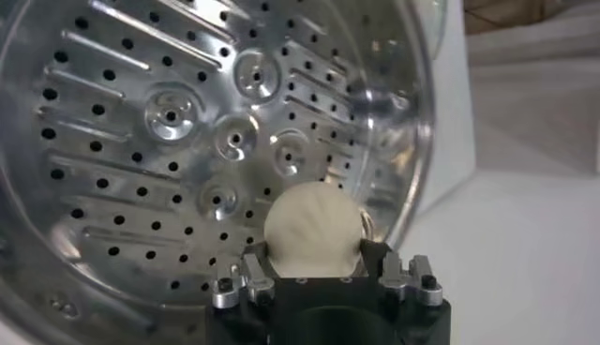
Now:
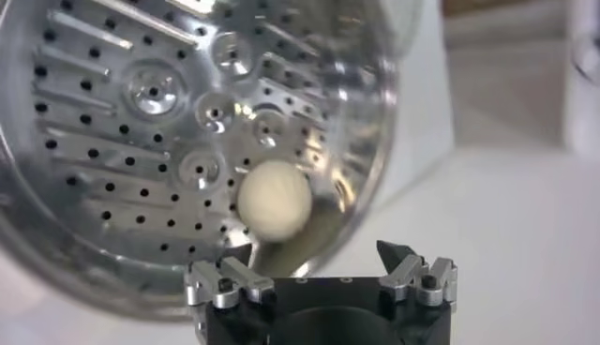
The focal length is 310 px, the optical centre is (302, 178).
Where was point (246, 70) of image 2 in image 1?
[269, 93]
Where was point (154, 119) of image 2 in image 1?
[170, 146]
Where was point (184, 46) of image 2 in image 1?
[205, 67]
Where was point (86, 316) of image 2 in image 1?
out of view
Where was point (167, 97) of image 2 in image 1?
[185, 122]
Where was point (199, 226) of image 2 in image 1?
[213, 261]
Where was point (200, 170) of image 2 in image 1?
[217, 200]
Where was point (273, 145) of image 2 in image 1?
[295, 173]
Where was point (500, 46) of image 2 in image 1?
[521, 64]
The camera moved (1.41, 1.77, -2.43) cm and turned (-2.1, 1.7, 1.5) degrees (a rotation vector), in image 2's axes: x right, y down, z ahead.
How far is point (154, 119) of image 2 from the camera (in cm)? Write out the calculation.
In image 1: (170, 146)
Lens distortion: small
With the camera's turn undone = (170, 146) rotated by (2.1, -1.7, -1.5) degrees = (157, 138)
Parallax in y = 138 - 119 = 19 px
Pixels from centre = 138 - 178 = -40 px
Depth = (focal length * move down - pixels from centre * move ahead) / parallax = (310 * 1.77 - (-40) * (-2.43)) / 19 = (548.7 - 97.2) / 19 = 451.5 / 19 = 23.8 cm
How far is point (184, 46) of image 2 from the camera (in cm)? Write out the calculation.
In image 1: (205, 67)
Lens distortion: small
With the camera's turn undone = (205, 67) rotated by (2.1, -1.7, -1.5) degrees = (190, 56)
Parallax in y = 56 - 46 = 10 px
Pixels from centre = 56 - 178 = -122 px
Depth = (focal length * move down - pixels from centre * move ahead) / parallax = (310 * 1.77 - (-122) * (-2.43)) / 10 = (548.7 - 296.46) / 10 = 252.24 / 10 = 25.2 cm
